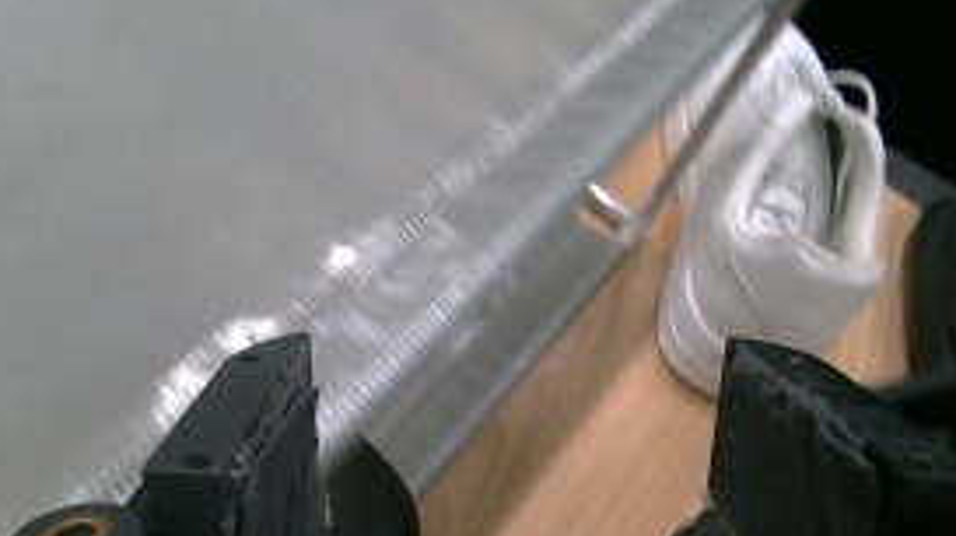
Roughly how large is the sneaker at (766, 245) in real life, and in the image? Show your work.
Actual span ~ 16.7 cm
Opposite edges: (676, 368), (873, 100)
Span in the image = sqrt((873 - 676)**2 + (368 - 100)**2) = 333 px
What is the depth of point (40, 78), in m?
0.172
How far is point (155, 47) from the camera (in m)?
0.183
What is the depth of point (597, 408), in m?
0.388
